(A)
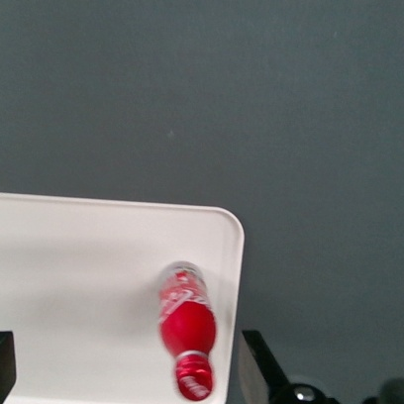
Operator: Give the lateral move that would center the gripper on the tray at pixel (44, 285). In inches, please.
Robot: Left 4.2 in
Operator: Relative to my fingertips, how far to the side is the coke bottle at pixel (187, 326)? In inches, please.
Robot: Right 1.6 in
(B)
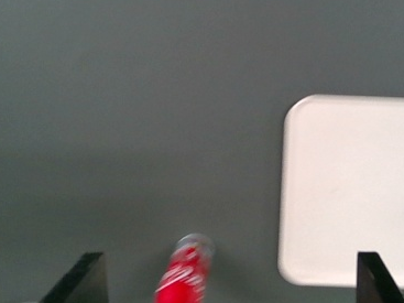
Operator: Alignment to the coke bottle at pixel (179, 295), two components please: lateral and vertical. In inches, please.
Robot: Left 3.1 in / down 7.9 in
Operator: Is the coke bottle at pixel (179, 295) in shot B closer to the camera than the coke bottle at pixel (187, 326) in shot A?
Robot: No
